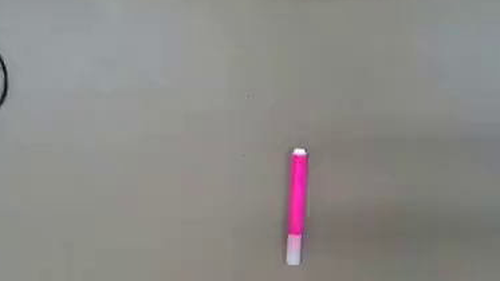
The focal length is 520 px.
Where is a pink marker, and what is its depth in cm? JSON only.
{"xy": [298, 208], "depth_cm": 58.3}
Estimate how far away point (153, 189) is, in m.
0.588
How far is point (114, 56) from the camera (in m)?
0.558
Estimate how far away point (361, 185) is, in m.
0.587
